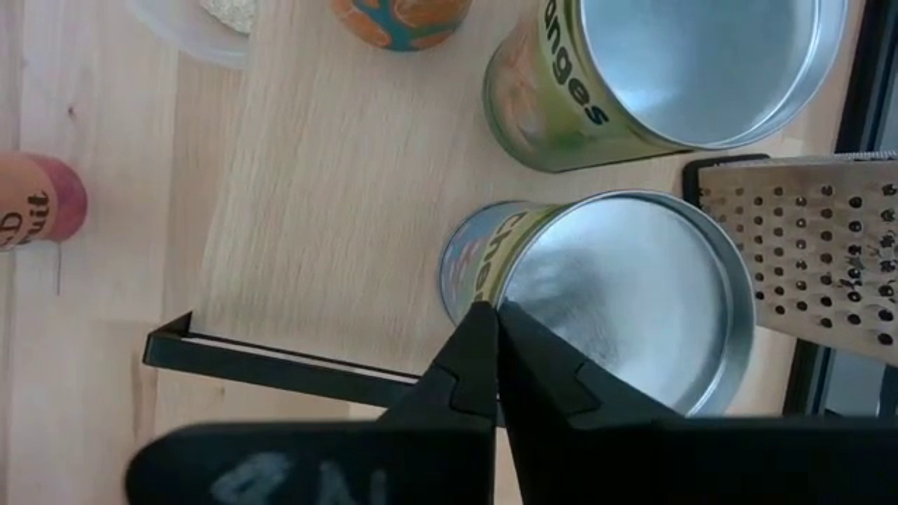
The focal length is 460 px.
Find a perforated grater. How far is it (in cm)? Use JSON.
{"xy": [828, 246], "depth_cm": 26.5}
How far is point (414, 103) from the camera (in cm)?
19.4
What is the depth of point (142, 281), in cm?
32.1
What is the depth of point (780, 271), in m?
0.303
